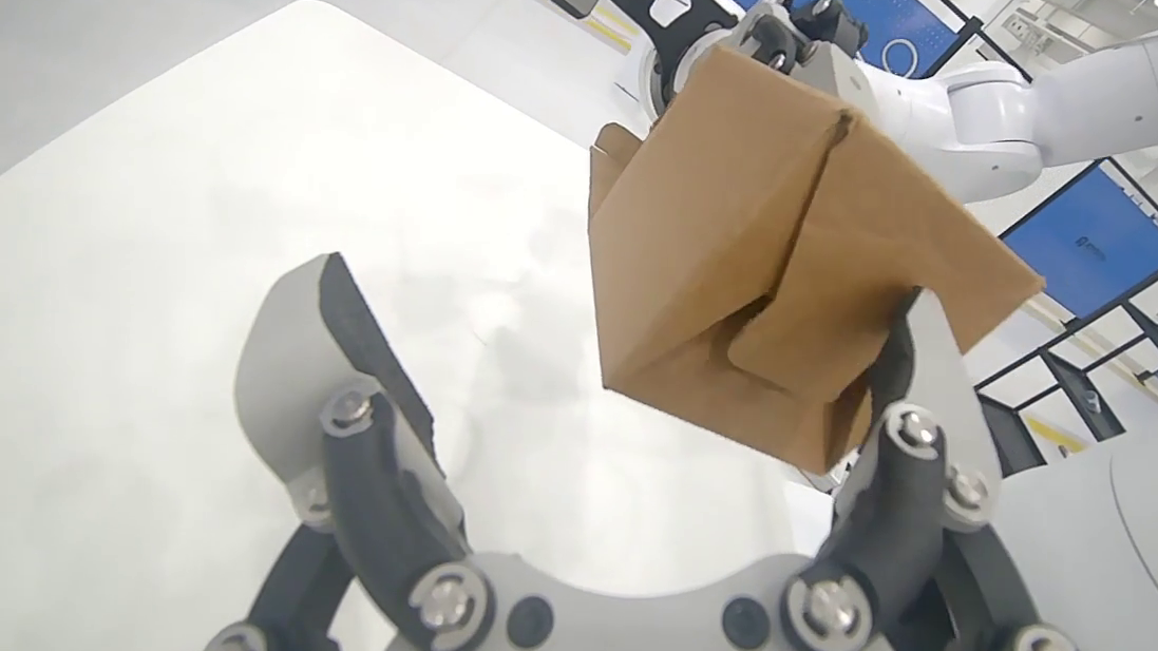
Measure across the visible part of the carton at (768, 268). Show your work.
Real size ~ 8.0 cm
Opposite edges: (644, 403), (888, 139)
Apparent size = sqrt((888 - 644)**2 + (403 - 139)**2) = 359 px
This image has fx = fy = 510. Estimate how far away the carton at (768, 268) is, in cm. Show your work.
Distance = focal length * real size / apparent size = 510 * 8.0 / 359 = 11.4 cm
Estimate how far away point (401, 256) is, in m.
0.384
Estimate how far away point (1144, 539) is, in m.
0.317
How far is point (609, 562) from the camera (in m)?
0.323
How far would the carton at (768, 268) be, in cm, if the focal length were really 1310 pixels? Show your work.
Distance = focal length * real size / apparent size = 1310 * 8.0 / 359 = 29.2 cm
